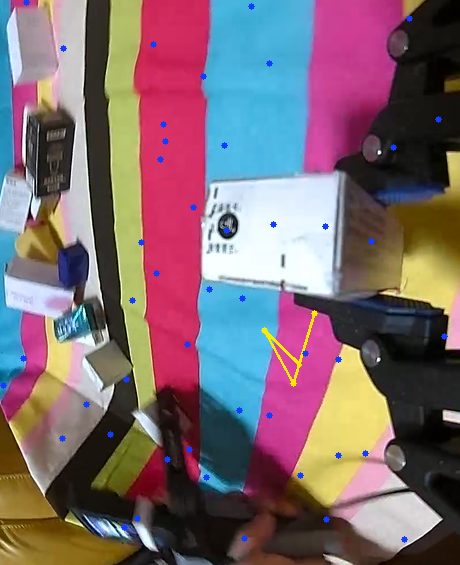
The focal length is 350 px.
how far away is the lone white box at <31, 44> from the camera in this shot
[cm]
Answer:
The lone white box at <31, 44> sits about 26.5cm away.
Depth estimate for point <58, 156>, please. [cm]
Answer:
Looks like 30.9cm.
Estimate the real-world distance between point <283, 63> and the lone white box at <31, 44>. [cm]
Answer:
They're about 30.3cm apart.
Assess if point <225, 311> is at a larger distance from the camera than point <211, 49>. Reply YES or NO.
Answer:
YES.
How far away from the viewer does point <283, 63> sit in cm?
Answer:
Depth: 14.1cm.
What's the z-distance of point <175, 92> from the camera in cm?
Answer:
Around 19.5cm.
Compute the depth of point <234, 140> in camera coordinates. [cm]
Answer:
Roughly 17.9cm from the viewpoint.
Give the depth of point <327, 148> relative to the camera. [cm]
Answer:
That's 14.4cm.
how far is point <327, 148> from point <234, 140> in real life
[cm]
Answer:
5.7cm
